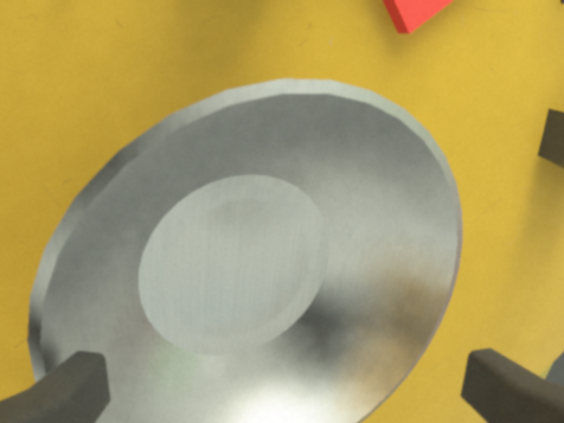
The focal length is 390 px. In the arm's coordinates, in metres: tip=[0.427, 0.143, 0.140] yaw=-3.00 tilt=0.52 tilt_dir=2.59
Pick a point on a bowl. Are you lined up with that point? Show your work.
Bowl: at (256, 261)
Spot straight below the gripper: (222, 285)
Error right in the image ≈ 0.013 m
Error up in the image ≈ 0.007 m
Image right, in the arm's axes = (cos(yaw), sin(yaw)) = (cos(-3.00), sin(-3.00)) = (-0.990, -0.141)
Image up, in the arm's axes = (-sin(yaw), cos(yaw)) = (0.141, -0.990)
Move = error right × image right + error up × image up = 0.013 × (-0.990, -0.141) + 0.007 × (0.141, -0.990) = (-0.012, -0.009) m
Goal = tip + move = (0.427, 0.143) + (-0.012, -0.009) = (0.415, 0.134) m
Length of the move = √((-0.012)² + (-0.009)²) = 0.015 m
Lined up (within 0.02 m)? 0.015 < 0.02, so yes
